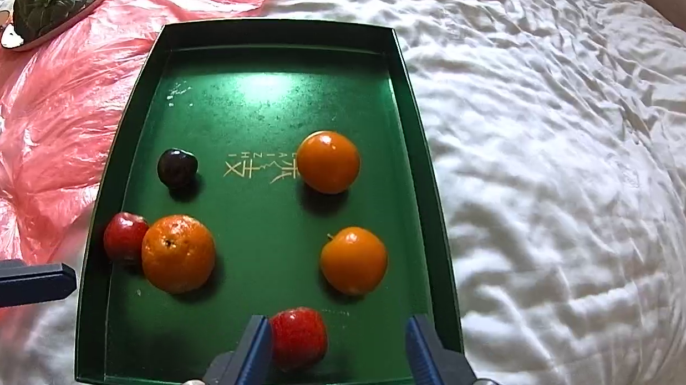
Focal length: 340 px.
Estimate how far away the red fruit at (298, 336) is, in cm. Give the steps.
Real size: about 3.2 cm
Edges: (296, 308), (301, 368)
Size in pixels = sqrt((301 - 296)^2 + (368 - 308)^2) = 60 px
Distance from the camera = focal length * real size / size in pixels = 340 * 3.2 / 60 = 18.1 cm
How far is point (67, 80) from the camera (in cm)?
22.1
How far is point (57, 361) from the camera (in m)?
0.153
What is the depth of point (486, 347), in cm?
19.7
